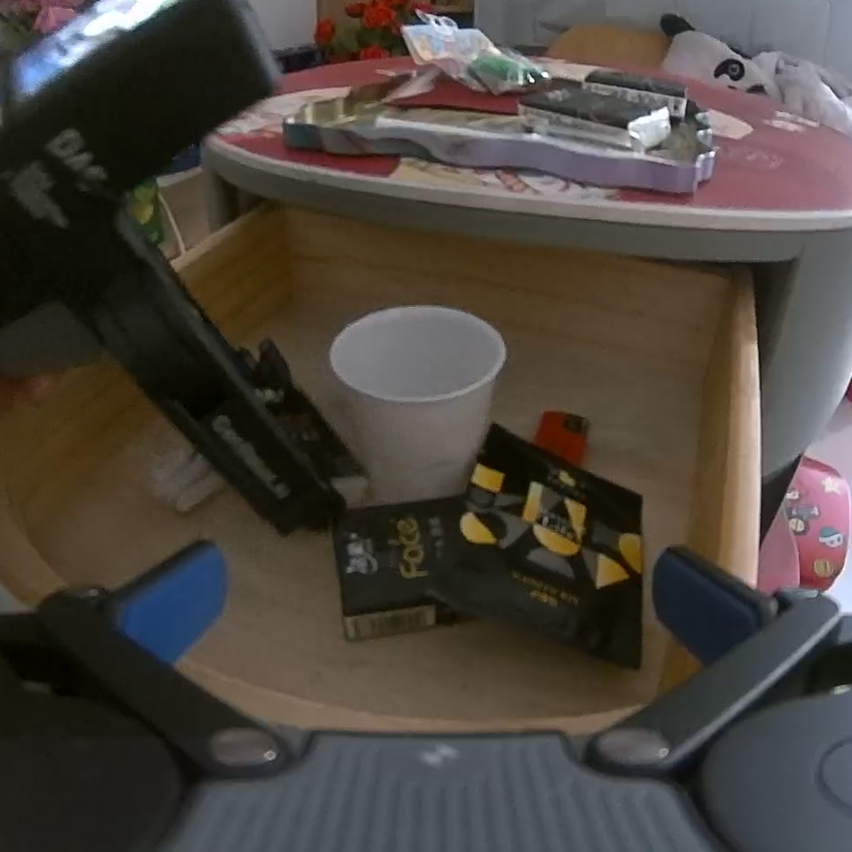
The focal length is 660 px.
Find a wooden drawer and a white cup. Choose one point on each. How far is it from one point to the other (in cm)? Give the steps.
Wooden drawer: pixel (640, 347), depth ≈ 35.8 cm
White cup: pixel (418, 371), depth ≈ 26.6 cm
Difference in the image plane ≈ 12.4 cm
Depth difference = 35.8 − 26.6 = 9.2 cm
Total distance = √(difference in the image plane² + depth difference²) = √(12.4² + 9.2²) = 15.4 cm
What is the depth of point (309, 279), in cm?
40.8
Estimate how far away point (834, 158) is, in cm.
33.6
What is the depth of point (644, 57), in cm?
153.2
